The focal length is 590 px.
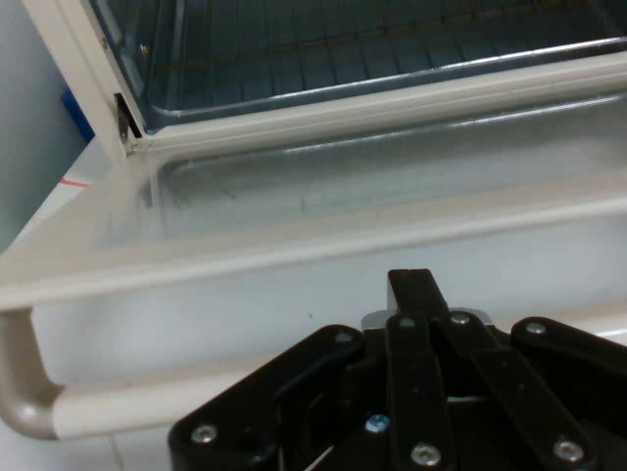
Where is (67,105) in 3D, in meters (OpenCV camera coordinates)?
(-0.287, -0.150, 0.695)

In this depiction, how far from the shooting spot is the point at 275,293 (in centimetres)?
39.3

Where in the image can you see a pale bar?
[191, 397]

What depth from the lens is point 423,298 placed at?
0.550ft

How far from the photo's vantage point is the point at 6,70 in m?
0.608

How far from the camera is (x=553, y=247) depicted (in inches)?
15.13

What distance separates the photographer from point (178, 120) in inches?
17.74

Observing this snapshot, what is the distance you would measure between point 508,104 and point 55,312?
0.356m

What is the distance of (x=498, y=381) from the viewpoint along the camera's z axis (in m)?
0.115

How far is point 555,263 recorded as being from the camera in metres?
0.376

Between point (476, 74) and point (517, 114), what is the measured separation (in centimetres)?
4.3

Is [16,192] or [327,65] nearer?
[327,65]

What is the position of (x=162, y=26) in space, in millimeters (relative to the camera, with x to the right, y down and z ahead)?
(-130, -179, 511)

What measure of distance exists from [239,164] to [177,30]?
15.5 centimetres

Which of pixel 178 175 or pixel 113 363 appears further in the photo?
pixel 178 175

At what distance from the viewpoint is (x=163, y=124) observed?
0.448 metres

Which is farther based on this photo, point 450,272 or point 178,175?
point 178,175

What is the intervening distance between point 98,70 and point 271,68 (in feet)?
0.456
